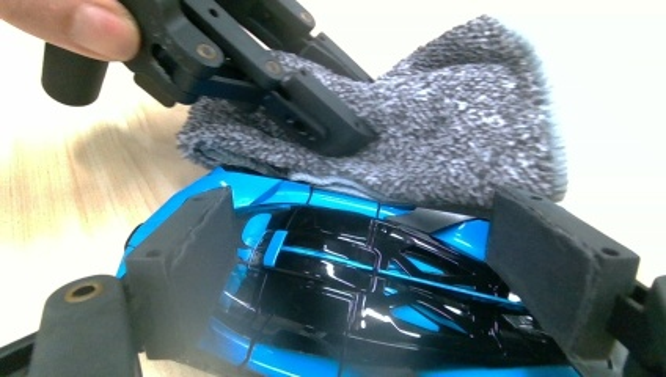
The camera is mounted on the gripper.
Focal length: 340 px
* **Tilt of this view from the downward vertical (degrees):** 36
